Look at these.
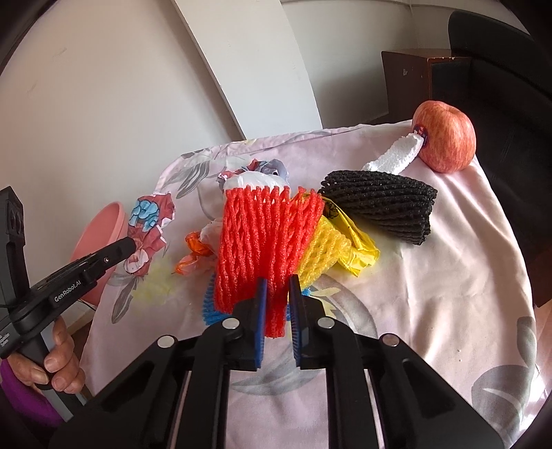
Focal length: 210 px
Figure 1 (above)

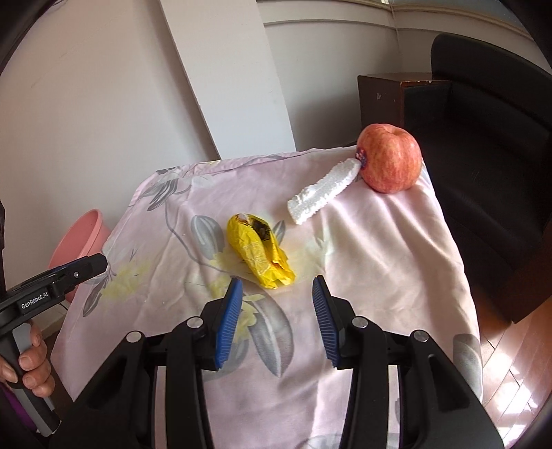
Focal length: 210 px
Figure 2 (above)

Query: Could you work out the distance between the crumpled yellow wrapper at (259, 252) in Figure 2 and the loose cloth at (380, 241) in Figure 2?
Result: 113 mm.
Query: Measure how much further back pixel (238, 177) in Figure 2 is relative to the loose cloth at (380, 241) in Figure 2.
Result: 138 mm.
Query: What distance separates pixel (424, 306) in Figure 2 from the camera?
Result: 132 mm.
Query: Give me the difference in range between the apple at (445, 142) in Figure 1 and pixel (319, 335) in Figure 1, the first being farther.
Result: 73 mm.
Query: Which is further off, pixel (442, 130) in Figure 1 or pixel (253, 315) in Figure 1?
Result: Pixel (442, 130) in Figure 1.
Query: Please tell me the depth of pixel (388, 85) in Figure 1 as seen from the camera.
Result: 524 mm.
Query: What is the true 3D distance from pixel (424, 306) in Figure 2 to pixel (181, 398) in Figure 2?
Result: 171 mm.
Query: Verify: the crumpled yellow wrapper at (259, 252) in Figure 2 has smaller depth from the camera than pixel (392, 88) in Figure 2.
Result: Yes.
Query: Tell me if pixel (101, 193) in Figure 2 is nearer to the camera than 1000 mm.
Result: Yes.
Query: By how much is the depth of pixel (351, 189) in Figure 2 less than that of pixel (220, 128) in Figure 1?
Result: 431 mm.
